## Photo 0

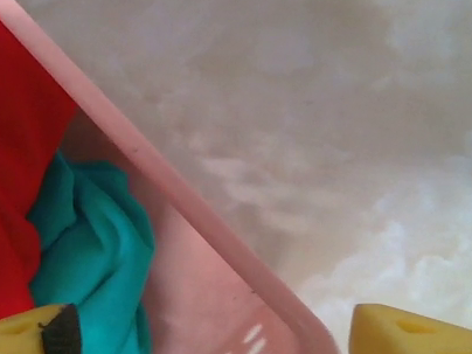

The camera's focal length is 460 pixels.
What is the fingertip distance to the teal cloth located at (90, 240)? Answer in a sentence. The straight-line distance between the gripper tips and the teal cloth located at (90, 240) is 8.0 cm.
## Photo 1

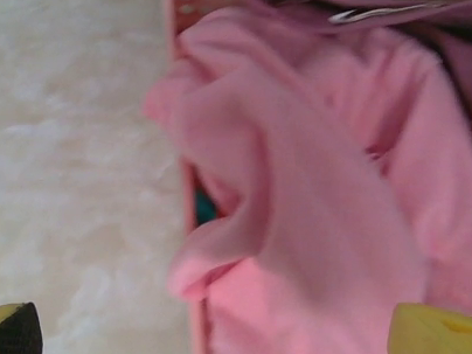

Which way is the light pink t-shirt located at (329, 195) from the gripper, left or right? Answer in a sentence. Compared with the jaws, the light pink t-shirt located at (329, 195) is off to the right.
